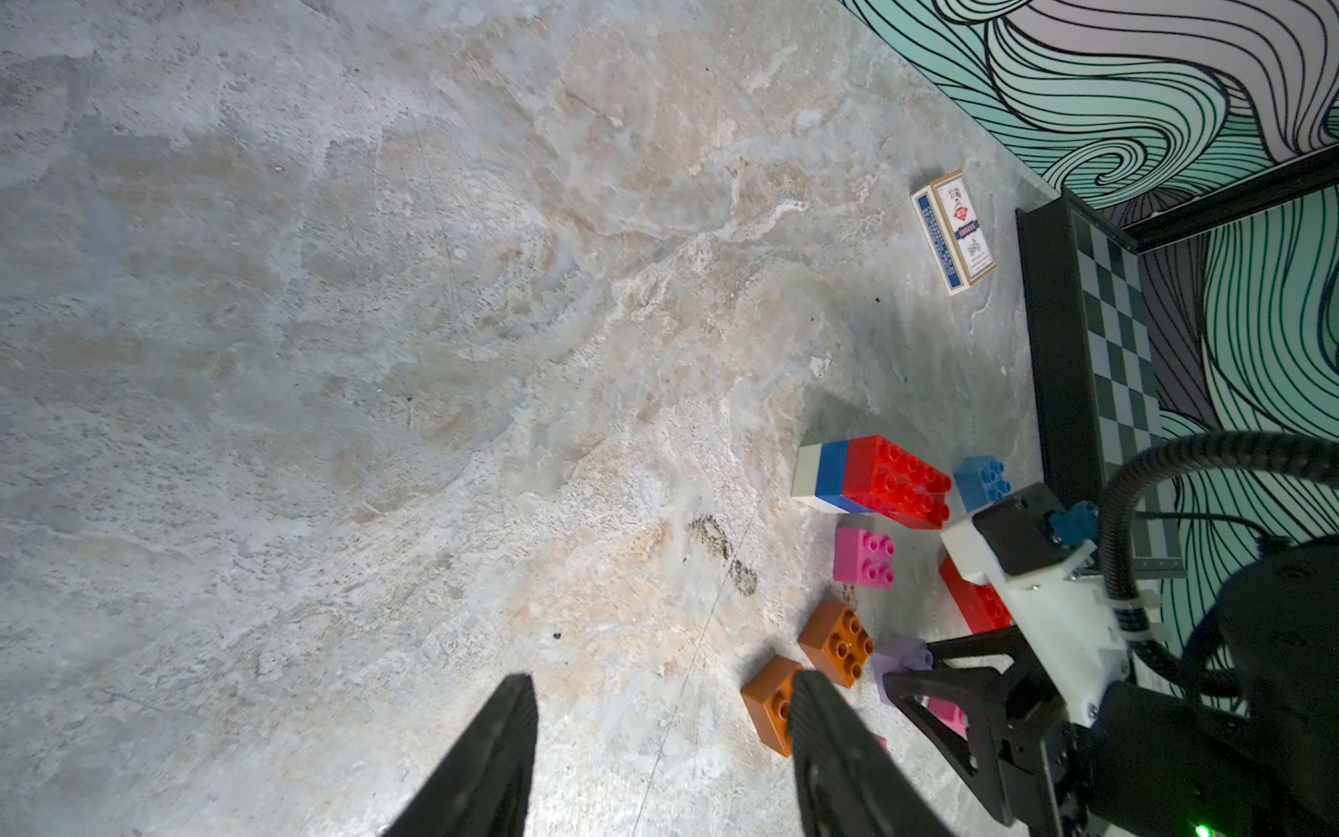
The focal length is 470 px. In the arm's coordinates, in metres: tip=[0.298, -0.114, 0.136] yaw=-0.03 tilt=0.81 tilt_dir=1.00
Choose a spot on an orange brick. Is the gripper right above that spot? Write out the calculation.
Orange brick: at (769, 687)
Spot straight below the gripper: (519, 603)
Error right in the image ≈ 0.131 m
Error up in the image ≈ -0.048 m
Image right, in the arm's axes = (cos(yaw), sin(yaw)) = (cos(-0.03), sin(-0.03)) = (1.000, -0.030)
Image up, in the arm's axes = (-sin(yaw), cos(yaw)) = (0.030, 1.000)
Move = error right · image right + error up · image up = 0.131 · (1.000, -0.030) + (-0.048) · (0.030, 1.000) = (0.130, -0.052) m
New position = tip + move = (0.298, -0.114) + (0.130, -0.052) = (0.428, -0.166) m
Length of the move = √(0.130² + (-0.052)²) = 0.140 m
Lined up (within 0.02 m)? 0.140 ≥ 0.02, so no
